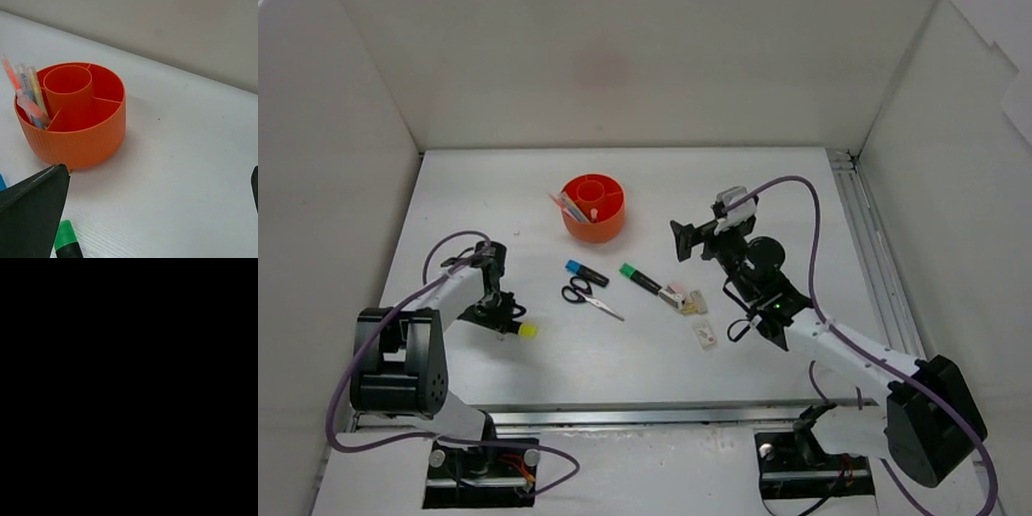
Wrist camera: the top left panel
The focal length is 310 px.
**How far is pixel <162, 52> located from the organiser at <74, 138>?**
About 32.8 cm.

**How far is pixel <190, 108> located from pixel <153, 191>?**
Around 18.5 cm, point to point.

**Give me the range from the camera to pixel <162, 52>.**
It's about 63.8 cm away.

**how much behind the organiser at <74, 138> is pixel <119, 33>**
Depth difference is 27.3 cm.

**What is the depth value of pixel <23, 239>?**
Roughly 10.7 cm.

